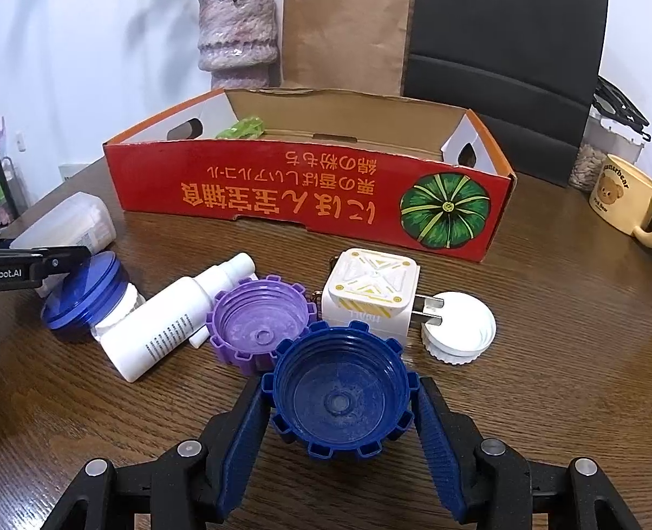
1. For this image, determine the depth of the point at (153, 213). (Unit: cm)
26.9 centimeters
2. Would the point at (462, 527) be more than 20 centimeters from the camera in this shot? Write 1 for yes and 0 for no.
0
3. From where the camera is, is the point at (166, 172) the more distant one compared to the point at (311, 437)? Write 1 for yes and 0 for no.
1
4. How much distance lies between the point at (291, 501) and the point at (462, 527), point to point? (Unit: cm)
7.0 centimeters
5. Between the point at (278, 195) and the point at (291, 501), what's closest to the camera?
the point at (291, 501)
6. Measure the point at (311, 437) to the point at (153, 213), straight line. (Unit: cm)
25.4 centimeters
